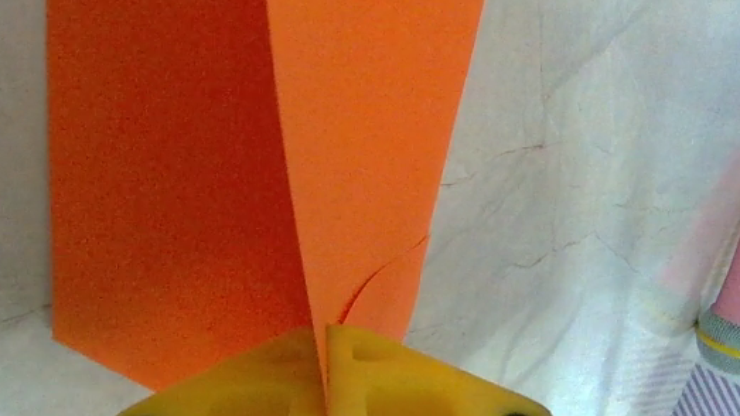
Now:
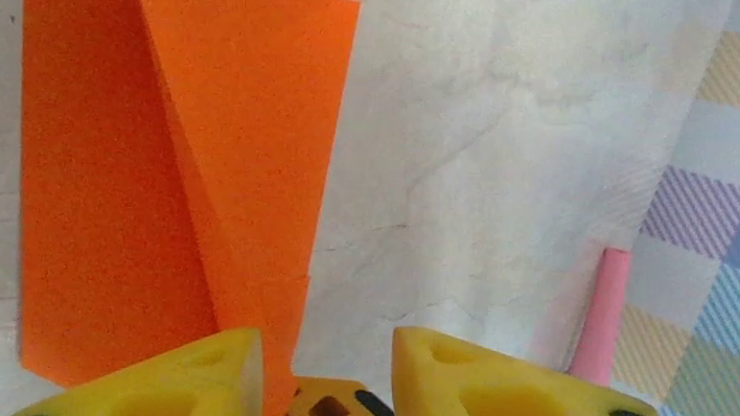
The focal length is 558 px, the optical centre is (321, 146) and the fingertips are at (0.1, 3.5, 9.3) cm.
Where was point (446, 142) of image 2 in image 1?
[595, 25]
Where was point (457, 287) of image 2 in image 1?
[601, 220]
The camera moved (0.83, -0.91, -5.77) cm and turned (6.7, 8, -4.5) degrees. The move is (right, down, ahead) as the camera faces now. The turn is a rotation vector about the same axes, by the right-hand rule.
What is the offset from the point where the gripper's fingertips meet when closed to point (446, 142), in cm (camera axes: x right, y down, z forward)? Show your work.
In image 1: (595, 25)
Lens distortion: small
Corrected for the turn = (595, 25) rotated by (-6.7, -8, 4.5) degrees = (506, 114)
Disparity in x = 506 - 446 = 60 px
Pixels from centre = 506 - 321 = 185 px
Depth = (focal length · move right - pixels from centre · move ahead) / disparity = (558 · 0.83 - 185 · (-5.77)) / 60 = (463.14 - (-1067.45)) / 60 = 1530.59 / 60 = 25.5 cm
Right of the camera = (x - centre x) · depth / focal length = (446 - 321) · 25.5 / 558 = 5.7 cm
Down from the camera = (y - centre y) · depth / focal length = (142 - 146) · 25.5 / 558 = -0.2 cm
From the fingertips = (right, down, depth) - fingertips = (5.7, -0.2, 25.5) - (0.1, 3.5, 9.3) = (5.6, -3.7, 16.2) cm
Would the fingertips close on that exact spot? no
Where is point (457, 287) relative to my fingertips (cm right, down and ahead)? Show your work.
In image 1: (601, 220)
Lens distortion: small
Corrected for the turn = (601, 220) rotated by (-6.7, -8, 4.5) degrees = (506, 300)
Disparity in x = 506 - 457 = 49 px
Pixels from centre = 506 - 321 = 185 px
Depth = (focal length · move right - pixels from centre · move ahead) / disparity = (558 · 0.83 - 185 · (-5.77)) / 49 = (463.14 - (-1067.45)) / 49 = 1530.59 / 49 = 31.2 cm
Right of the camera = (x - centre x) · depth / focal length = (457 - 321) · 31.2 / 558 = 7.6 cm
Down from the camera = (y - centre y) · depth / focal length = (287 - 146) · 31.2 / 558 = 7.9 cm
From the fingertips = (right, down, depth) - fingertips = (7.6, 7.9, 31.2) - (0.1, 3.5, 9.3) = (7.5, 4.4, 21.9) cm
Would the fingertips close on that exact spot? no
